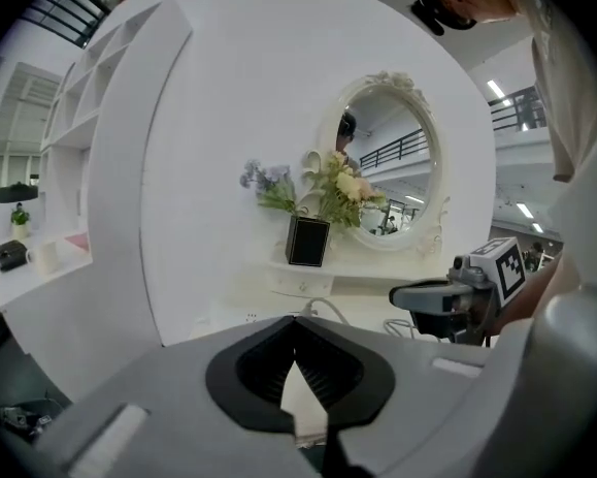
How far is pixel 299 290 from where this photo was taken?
0.404 metres

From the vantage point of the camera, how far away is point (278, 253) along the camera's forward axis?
457mm

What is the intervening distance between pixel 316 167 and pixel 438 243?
0.621m

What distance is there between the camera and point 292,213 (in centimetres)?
43.8

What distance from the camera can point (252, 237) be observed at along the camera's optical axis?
1.748 ft

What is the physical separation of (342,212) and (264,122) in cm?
40.3

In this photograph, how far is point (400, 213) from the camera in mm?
552

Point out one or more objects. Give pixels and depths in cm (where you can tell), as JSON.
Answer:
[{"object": "oval mirror", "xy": [388, 165]}, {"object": "strip", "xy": [250, 317], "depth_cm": 27.9}]

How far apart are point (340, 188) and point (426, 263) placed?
54.0cm

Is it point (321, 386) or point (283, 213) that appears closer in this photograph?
point (321, 386)

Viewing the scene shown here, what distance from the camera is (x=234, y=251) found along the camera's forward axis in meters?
0.543

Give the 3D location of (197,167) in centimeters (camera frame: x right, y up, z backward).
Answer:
(-36.7, 26.2, -48.0)

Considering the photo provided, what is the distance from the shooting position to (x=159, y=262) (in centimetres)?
54.6

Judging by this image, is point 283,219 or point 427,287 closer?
point 427,287

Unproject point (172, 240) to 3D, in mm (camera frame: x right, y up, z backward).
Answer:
(-513, -2, -532)

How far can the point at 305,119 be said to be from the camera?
45.3cm

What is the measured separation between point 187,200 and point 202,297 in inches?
15.86

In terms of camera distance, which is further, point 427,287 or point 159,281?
point 159,281
